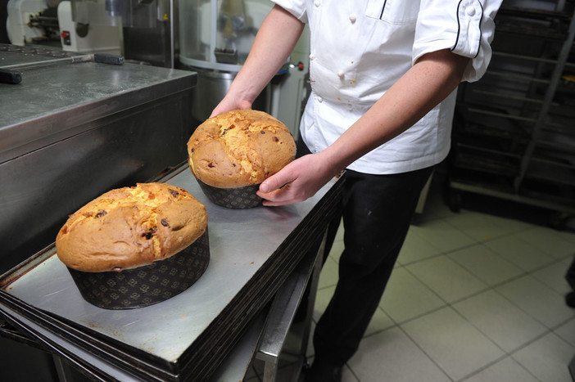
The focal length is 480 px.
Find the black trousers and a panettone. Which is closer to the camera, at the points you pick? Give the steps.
Black trousers: pixel (365, 253), depth ≈ 144.7 cm
Panettone: pixel (239, 149), depth ≈ 111.7 cm
Depths: 111.7 < 144.7
Closer: panettone
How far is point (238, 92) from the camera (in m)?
1.369
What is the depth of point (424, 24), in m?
1.019
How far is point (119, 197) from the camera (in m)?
0.955
